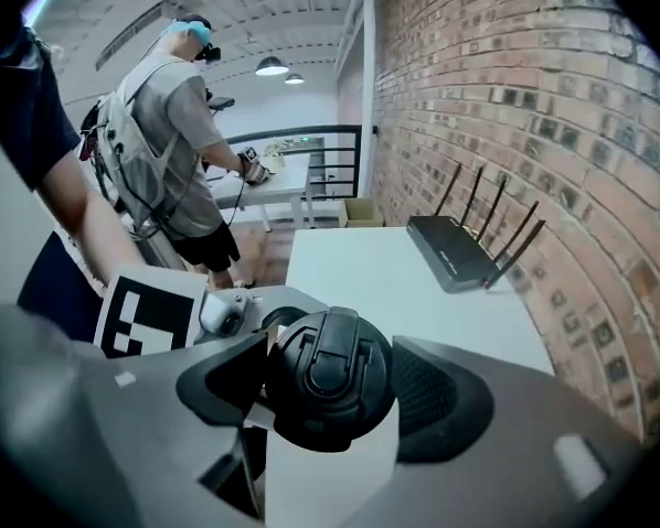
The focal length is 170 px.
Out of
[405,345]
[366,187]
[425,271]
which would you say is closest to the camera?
[405,345]

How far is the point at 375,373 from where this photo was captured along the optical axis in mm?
85

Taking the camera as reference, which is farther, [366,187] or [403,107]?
[366,187]

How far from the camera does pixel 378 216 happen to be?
1.426m

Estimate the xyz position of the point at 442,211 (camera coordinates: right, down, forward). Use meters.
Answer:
(0.498, -0.231, 0.631)

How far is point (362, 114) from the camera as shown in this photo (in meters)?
1.054

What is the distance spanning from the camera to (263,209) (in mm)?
1606

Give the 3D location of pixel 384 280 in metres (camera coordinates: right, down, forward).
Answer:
(0.126, 0.039, 0.373)

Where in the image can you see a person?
[169, 146]

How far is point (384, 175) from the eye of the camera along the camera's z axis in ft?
4.209

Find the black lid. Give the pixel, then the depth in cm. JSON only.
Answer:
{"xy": [331, 379], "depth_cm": 8.1}

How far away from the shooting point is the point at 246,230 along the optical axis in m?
1.762

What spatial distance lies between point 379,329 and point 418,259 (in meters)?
0.225

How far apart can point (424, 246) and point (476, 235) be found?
0.262 metres

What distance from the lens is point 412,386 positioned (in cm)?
6.5

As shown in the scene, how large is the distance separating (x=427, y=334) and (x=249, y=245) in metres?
1.687

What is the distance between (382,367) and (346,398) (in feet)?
0.089

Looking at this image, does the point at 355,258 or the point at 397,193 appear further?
the point at 397,193

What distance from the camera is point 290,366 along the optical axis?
87 millimetres
